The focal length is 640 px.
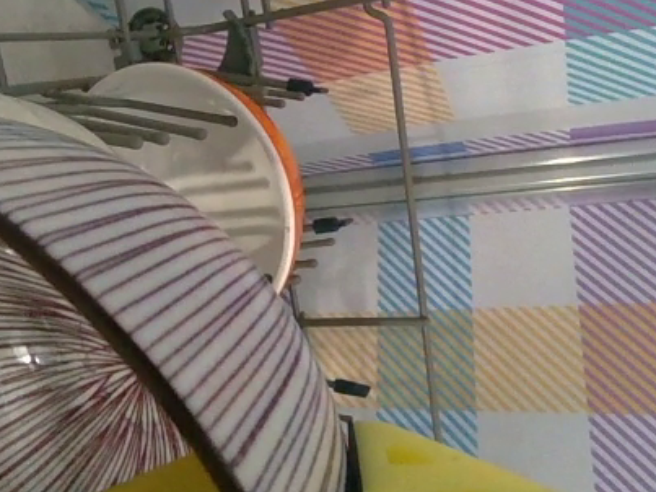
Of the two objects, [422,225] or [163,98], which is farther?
[422,225]

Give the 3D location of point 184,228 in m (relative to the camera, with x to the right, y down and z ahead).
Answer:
(-0.015, -0.002, 0.068)

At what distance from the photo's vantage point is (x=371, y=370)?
59.2cm

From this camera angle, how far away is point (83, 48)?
0.343 m

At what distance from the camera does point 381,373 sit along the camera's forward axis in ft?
1.932

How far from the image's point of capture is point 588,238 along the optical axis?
559 millimetres

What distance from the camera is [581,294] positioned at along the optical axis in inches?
21.57

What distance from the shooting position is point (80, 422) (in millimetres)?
133

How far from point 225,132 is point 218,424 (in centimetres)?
21.0

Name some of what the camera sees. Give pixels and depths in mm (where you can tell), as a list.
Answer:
- brown-striped bowl (41, 360): 129 mm
- orange bowl (287, 170)

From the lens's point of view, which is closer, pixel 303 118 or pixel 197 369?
pixel 197 369

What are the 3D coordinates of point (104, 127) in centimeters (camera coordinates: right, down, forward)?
(-8.1, -4.3, 22.8)

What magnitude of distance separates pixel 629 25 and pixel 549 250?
0.721ft

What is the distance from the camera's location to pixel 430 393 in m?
0.556

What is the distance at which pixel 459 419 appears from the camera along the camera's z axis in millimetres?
554

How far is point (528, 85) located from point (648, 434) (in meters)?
0.282

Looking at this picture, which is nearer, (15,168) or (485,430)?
(15,168)

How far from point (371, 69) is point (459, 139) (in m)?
0.132
